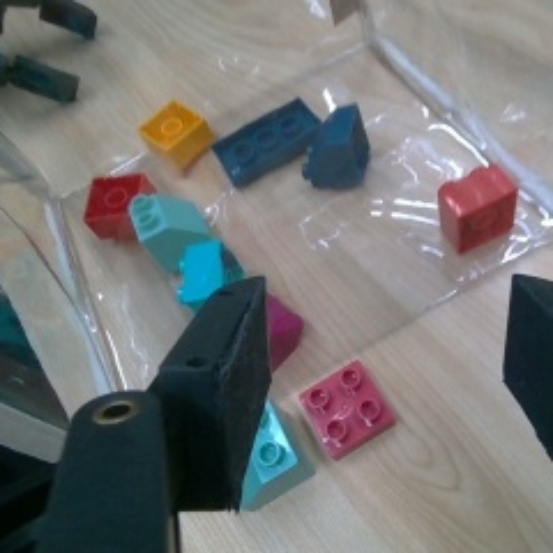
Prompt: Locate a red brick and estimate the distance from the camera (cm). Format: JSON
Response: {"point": [480, 206], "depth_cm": 22.5}

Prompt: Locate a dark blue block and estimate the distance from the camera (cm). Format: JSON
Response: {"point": [342, 150], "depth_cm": 25.8}

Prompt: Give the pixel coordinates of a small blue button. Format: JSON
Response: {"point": null}

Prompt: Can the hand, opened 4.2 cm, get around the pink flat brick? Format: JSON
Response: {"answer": true}

